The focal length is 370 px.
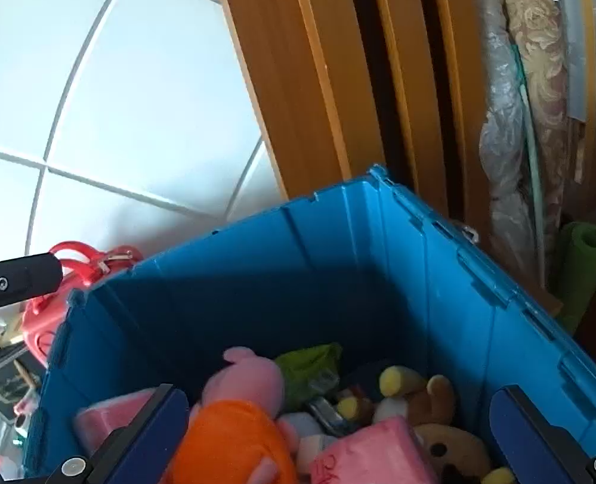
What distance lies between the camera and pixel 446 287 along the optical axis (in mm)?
289

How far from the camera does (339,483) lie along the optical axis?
212 mm

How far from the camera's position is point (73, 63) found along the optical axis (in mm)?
549

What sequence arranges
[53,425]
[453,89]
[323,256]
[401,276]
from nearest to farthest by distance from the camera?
[53,425], [401,276], [323,256], [453,89]

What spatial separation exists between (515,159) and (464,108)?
0.23m

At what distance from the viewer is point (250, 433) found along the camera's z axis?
275mm

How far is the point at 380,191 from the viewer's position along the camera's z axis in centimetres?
38.7

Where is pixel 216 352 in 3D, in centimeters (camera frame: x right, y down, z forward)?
(-11.2, 14.5, 47.0)

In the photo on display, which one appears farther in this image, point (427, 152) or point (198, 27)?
point (427, 152)

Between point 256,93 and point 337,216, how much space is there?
0.31m

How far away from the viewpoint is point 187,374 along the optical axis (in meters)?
0.48

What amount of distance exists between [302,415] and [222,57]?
643mm

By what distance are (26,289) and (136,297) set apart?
1.020 ft

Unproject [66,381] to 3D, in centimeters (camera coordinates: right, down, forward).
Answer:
(-23.3, 12.8, 29.1)

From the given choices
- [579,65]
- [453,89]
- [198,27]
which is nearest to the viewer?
[198,27]

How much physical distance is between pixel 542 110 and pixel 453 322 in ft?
2.60

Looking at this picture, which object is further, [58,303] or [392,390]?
[58,303]

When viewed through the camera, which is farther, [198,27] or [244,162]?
[244,162]

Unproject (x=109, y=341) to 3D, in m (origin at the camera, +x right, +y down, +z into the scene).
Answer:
(-0.235, 0.114, 0.398)

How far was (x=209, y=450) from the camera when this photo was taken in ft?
0.85

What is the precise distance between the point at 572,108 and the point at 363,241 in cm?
94.4

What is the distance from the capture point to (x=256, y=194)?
808mm

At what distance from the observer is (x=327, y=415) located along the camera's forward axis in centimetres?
34.1
